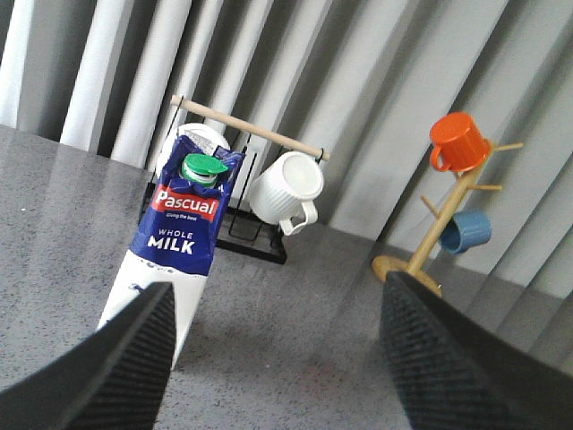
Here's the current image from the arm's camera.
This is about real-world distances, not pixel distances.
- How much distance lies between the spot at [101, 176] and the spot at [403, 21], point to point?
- Approximately 548 millimeters.
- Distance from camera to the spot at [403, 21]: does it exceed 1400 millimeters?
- Nope.
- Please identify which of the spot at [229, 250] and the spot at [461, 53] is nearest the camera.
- The spot at [229, 250].
